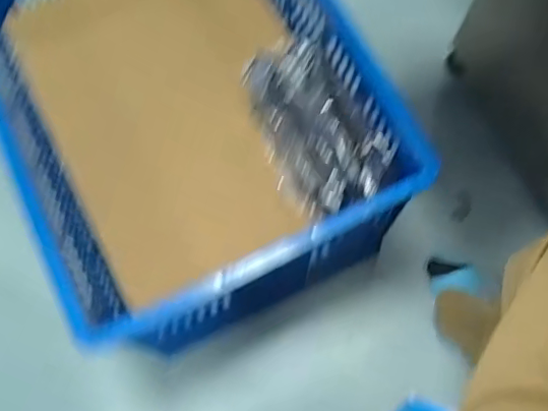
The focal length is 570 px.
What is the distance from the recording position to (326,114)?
774mm

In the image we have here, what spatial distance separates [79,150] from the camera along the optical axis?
77.7 cm

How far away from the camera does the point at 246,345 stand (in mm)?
1071

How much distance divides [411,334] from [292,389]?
9.79 inches

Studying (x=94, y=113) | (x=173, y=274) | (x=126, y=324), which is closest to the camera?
(x=126, y=324)

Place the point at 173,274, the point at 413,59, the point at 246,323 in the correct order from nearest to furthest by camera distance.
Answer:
the point at 173,274 → the point at 246,323 → the point at 413,59

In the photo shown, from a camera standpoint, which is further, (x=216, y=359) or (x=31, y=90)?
(x=216, y=359)

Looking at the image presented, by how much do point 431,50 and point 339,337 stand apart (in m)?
1.01

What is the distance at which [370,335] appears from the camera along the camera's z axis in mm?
1085

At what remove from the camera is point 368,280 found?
106.7 cm

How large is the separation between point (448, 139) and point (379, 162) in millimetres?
341

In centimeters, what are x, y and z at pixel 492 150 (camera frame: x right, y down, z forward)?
(39.6, -10.0, 103.3)

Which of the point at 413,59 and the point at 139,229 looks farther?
the point at 413,59

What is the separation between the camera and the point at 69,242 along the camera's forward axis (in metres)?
0.75

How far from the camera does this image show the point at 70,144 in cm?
78.1

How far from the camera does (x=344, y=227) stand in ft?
2.23

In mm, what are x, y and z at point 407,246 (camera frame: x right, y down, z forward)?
(251, 78, 1073)

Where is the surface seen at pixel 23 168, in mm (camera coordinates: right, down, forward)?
(-323, -48, 735)

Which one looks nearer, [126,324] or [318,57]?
[126,324]

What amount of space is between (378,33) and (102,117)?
1.19m

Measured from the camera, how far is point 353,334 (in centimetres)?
108.5

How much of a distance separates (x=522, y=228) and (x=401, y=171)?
1.400 ft

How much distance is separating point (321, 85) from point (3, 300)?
0.99 metres
